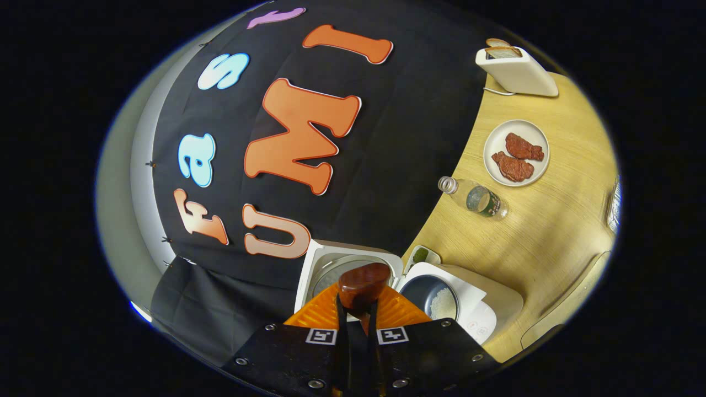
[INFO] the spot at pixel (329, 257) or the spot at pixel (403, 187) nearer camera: the spot at pixel (329, 257)
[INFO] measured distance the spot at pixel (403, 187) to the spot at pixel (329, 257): 0.42 meters
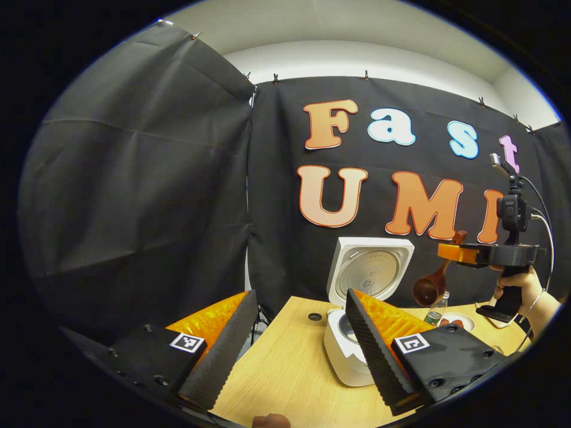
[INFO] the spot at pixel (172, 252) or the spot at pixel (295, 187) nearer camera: the spot at pixel (172, 252)
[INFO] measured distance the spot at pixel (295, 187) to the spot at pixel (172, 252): 0.64 meters
